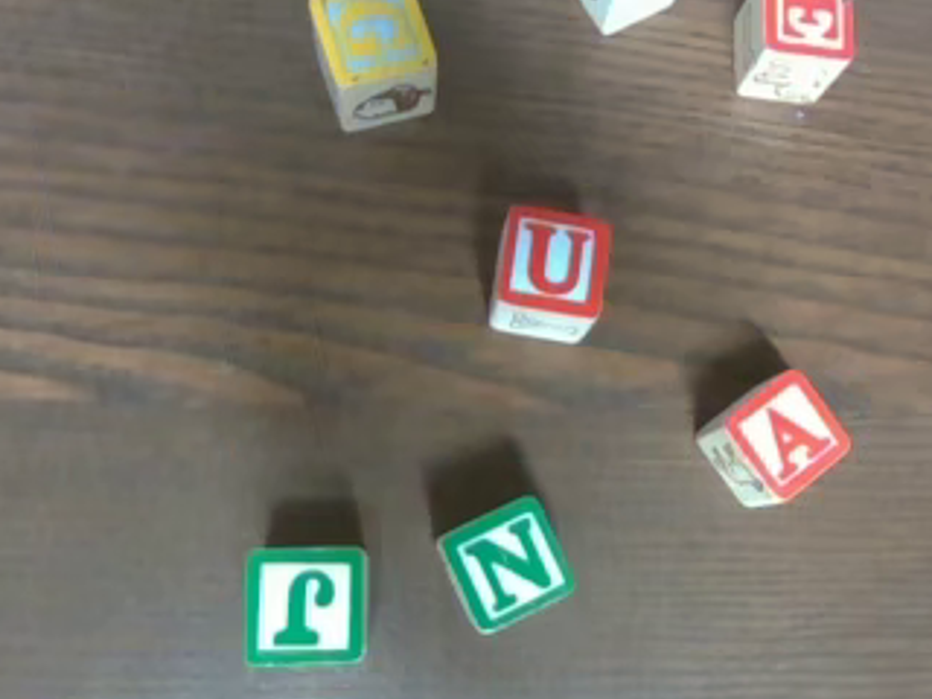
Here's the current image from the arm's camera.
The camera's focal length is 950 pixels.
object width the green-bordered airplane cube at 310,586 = 0.031 metres
